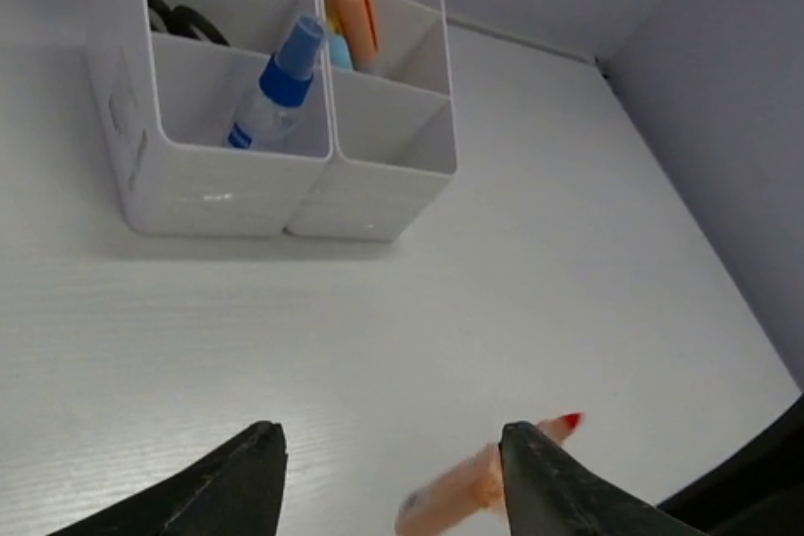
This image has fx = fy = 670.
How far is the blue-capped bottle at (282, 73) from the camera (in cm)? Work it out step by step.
Real size: about 6.9 cm
Opposite edges: (254, 148), (304, 16)
Size in pixels = sqrt((304 - 254)^2 + (148 - 16)^2) = 141 px
Depth = focal length * real size / size in pixels = 670 * 6.9 / 141 = 32.8 cm
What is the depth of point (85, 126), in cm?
36.5
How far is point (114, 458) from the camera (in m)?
0.289
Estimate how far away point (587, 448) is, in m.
0.464
